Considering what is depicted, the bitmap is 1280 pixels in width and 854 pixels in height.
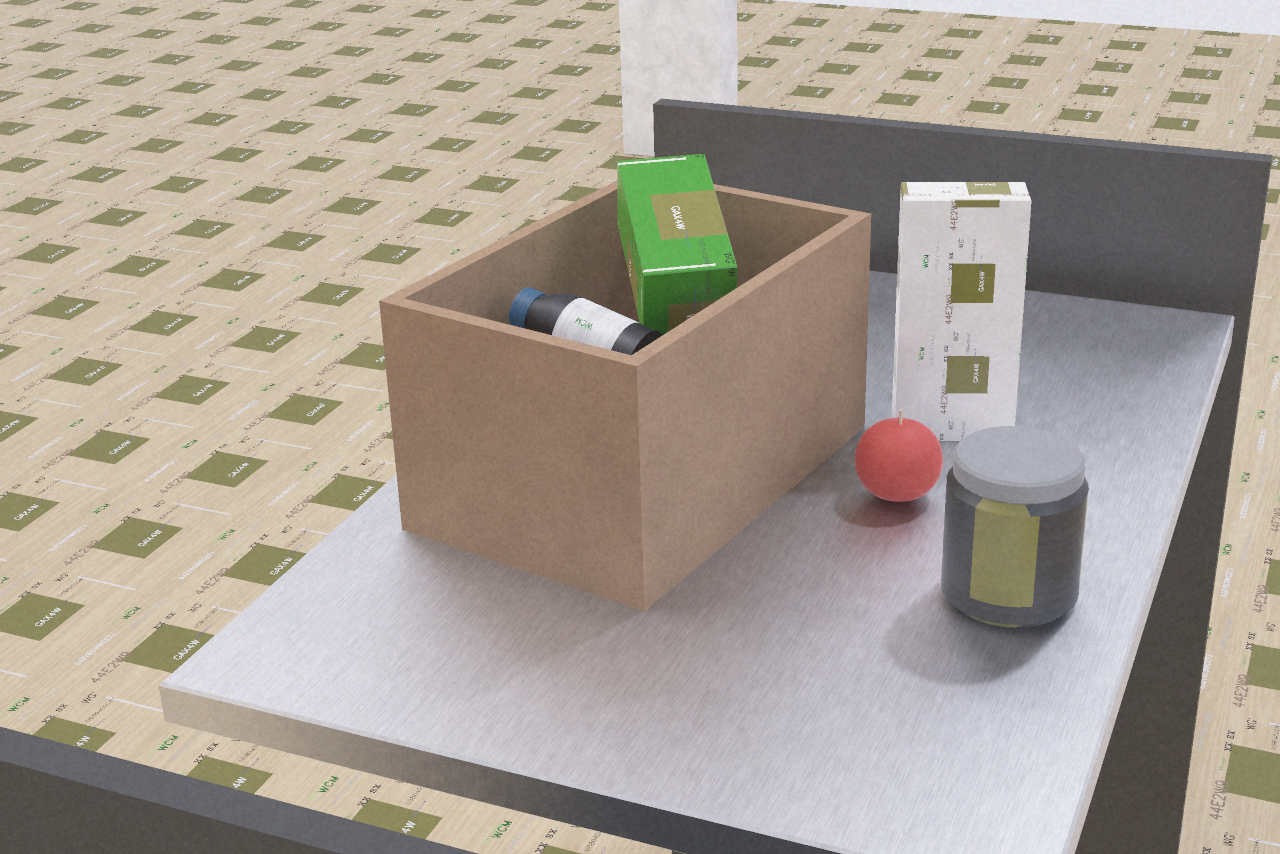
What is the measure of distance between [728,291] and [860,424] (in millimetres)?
196

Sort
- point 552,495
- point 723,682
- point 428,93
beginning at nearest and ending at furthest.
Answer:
point 723,682
point 552,495
point 428,93

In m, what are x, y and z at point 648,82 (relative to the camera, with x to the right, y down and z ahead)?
(0.020, -0.827, 4.308)

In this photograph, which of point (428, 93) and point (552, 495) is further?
point (428, 93)

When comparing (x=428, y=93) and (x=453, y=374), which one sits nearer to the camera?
(x=453, y=374)

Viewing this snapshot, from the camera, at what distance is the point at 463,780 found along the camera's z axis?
100.9 centimetres

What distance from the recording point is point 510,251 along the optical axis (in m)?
1.245

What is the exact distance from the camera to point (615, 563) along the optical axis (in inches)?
44.47

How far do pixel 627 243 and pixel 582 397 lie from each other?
0.209m

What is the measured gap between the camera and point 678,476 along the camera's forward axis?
1129 mm

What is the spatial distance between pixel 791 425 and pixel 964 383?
14.6 centimetres

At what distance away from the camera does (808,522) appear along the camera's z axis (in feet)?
4.024

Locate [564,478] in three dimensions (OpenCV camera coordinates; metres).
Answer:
(-0.047, 0.032, 1.126)

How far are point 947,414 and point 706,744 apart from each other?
40.9cm

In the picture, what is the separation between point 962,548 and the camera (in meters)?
1.093

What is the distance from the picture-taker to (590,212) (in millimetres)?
1317

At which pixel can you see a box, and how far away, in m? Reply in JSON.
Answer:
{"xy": [673, 238], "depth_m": 1.214}

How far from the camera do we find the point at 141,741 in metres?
2.311
